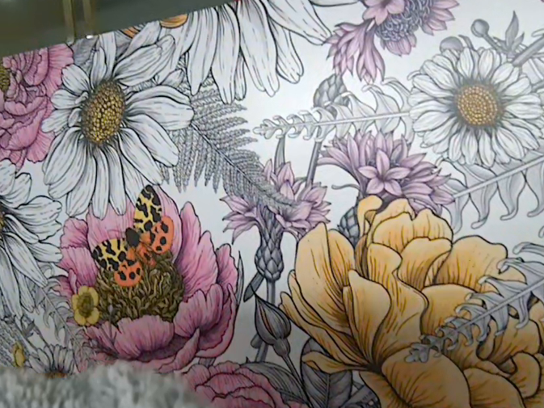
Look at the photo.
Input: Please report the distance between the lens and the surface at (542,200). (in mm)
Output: approx. 593 millimetres
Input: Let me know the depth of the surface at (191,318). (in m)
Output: approx. 0.766 metres
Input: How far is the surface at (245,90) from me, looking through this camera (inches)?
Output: approx. 27.3 inches
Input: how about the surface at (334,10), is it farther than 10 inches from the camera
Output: yes
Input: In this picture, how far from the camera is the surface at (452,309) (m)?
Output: approx. 0.639 metres
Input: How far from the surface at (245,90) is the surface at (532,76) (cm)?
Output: approx. 31.0 centimetres
